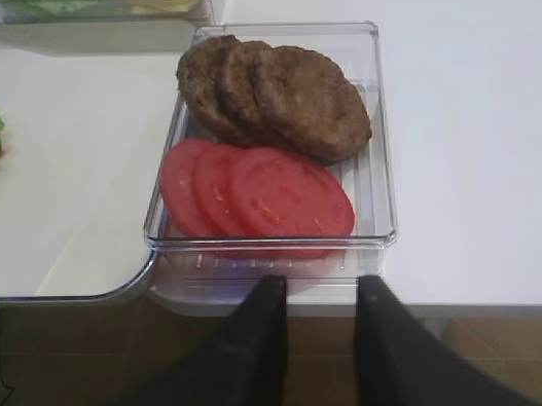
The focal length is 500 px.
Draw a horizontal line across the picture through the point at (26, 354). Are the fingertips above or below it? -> above
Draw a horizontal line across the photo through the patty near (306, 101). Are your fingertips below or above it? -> below
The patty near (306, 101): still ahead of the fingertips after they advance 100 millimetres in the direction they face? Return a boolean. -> true
